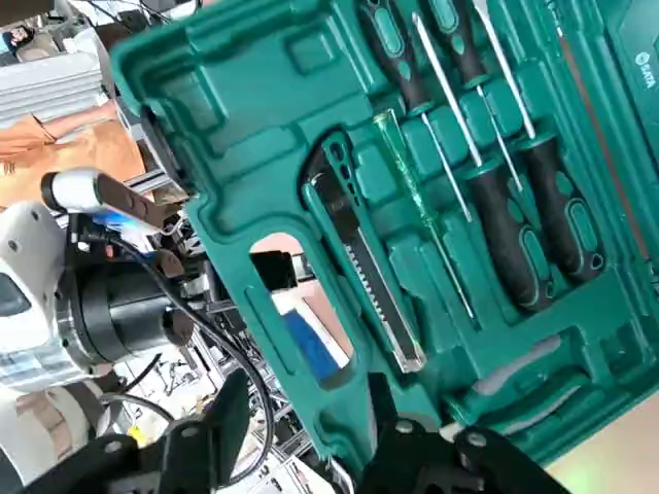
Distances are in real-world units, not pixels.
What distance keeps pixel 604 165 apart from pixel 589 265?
0.069 m

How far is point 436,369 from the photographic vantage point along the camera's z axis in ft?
0.832

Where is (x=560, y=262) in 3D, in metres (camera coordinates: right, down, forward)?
(0.157, 0.010, 0.270)

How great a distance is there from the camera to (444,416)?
0.848 feet

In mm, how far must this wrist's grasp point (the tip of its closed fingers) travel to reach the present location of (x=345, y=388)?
85

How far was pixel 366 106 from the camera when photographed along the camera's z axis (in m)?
0.232

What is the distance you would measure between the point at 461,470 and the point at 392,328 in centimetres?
14.6

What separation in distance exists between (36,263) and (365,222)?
19.0 cm

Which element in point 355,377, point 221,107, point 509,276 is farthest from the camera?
point 509,276

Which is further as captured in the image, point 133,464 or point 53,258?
point 53,258

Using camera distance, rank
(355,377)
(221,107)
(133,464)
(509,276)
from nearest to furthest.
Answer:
(133,464)
(221,107)
(355,377)
(509,276)

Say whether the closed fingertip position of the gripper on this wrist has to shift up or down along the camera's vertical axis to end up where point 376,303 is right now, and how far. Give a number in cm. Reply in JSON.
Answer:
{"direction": "up", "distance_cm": 2.2}

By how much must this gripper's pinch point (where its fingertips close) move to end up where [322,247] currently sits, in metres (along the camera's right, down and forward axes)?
(0.004, -0.055, 0.073)

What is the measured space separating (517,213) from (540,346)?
93 millimetres

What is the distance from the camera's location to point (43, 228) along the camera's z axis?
0.237 metres

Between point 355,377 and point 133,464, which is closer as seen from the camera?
point 133,464

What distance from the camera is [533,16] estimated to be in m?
0.251

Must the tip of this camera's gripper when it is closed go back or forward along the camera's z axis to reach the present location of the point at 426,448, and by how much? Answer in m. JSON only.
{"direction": "back", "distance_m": 0.057}

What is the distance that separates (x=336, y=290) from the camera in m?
0.232

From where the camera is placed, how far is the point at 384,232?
0.238 metres

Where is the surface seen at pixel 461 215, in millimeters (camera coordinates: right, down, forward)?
(81, -21, 247)

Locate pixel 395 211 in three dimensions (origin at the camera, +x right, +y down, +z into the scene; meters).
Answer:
(0.039, -0.022, 0.240)

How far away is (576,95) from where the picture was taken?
0.858 ft

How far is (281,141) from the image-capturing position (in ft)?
0.722

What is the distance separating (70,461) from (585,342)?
300 millimetres

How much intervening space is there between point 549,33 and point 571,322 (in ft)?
0.629

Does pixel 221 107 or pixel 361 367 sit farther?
pixel 361 367
